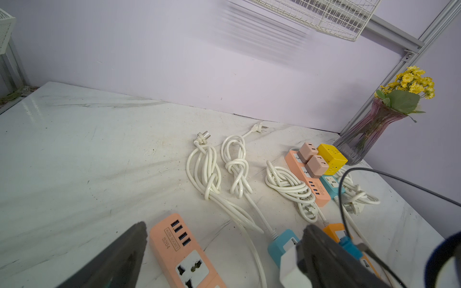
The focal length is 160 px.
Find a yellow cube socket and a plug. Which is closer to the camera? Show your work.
Yellow cube socket: at (329, 152), depth ≈ 43.9 cm
Plug: at (287, 240), depth ≈ 29.0 cm
Compare the depths: 29.0 < 43.9
Closer to the camera: plug
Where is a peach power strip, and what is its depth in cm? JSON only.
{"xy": [189, 271], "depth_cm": 21.3}
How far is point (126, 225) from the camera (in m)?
0.255
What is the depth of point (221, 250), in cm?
27.0
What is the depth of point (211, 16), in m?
0.424
